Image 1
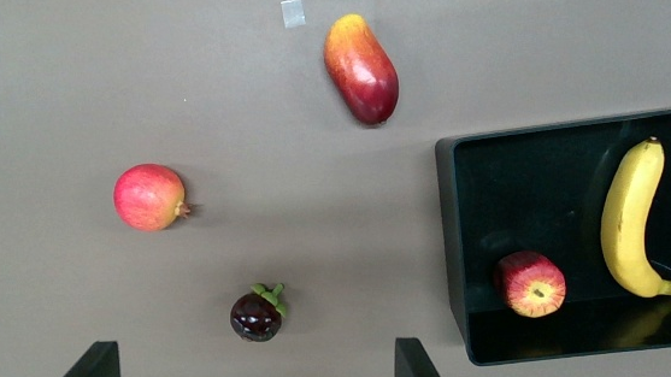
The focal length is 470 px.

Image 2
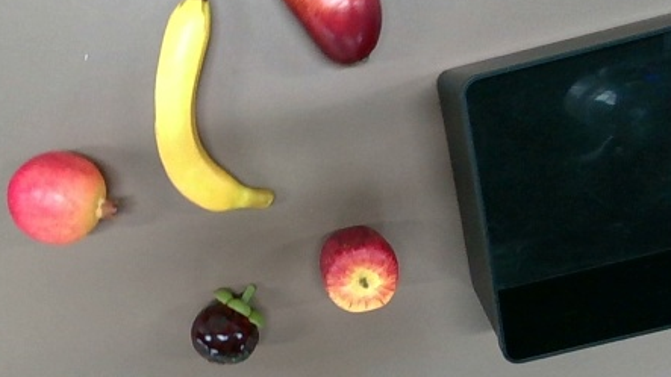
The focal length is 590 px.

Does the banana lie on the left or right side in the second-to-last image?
right
